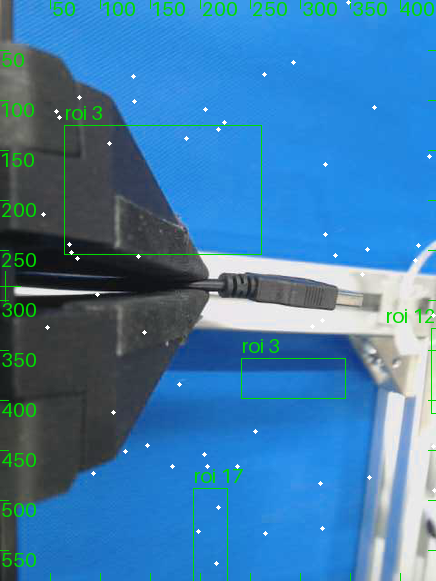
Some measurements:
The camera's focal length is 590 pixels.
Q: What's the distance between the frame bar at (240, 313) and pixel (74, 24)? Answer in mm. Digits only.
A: 124
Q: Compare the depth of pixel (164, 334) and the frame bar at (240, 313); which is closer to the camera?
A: pixel (164, 334)
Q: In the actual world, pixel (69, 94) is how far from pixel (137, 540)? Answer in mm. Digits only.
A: 217
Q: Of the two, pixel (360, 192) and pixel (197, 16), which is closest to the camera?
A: pixel (197, 16)
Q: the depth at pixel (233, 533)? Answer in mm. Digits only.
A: 266
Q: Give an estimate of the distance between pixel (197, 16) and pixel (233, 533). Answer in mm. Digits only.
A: 223
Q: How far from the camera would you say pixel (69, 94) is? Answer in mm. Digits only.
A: 70
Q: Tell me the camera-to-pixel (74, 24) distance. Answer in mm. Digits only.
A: 218
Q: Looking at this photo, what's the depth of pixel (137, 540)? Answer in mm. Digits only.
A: 245
